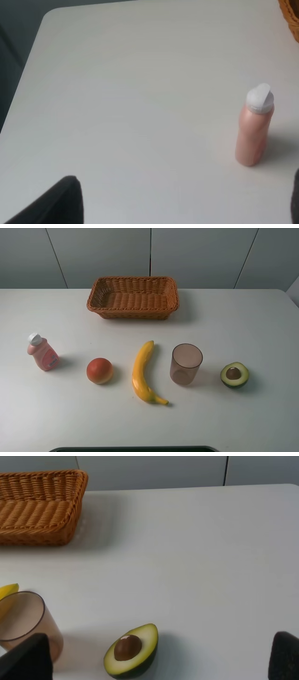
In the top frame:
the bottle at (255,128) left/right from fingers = right by 9.8 centimetres
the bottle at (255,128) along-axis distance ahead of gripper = 19.2 centimetres
